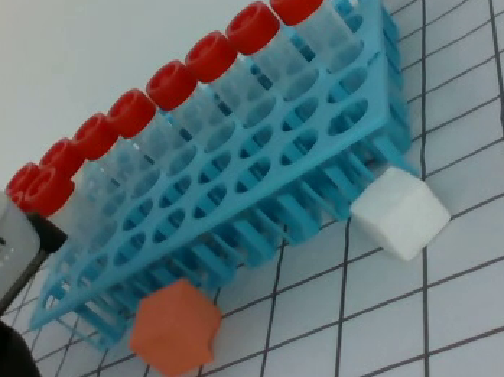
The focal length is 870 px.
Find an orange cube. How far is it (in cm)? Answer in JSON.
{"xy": [175, 327], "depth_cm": 44.1}
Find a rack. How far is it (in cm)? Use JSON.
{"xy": [252, 179], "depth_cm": 46.9}
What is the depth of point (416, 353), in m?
0.37
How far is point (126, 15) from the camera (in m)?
0.64
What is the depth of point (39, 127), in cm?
73.0
